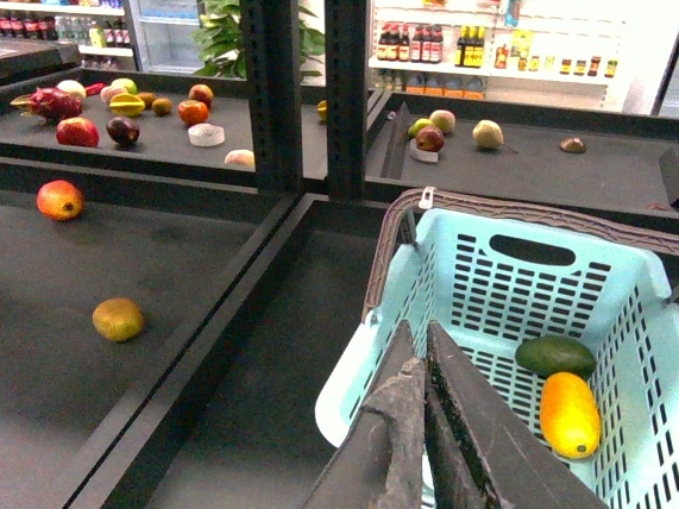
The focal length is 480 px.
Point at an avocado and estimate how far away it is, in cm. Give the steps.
Location: (555, 354)
Endpoints: (515, 357), (593, 357)
Size in pixels = 593 - 515 = 78 px
True size: about 9.8 cm
Depth = focal length * true size / size in pixels = 480 * 9.8 / 78 = 60.3 cm
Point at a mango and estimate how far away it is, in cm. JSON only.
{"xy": [569, 414], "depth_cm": 51.7}
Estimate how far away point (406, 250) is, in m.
0.529
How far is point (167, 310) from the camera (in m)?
0.739
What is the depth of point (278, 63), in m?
0.857
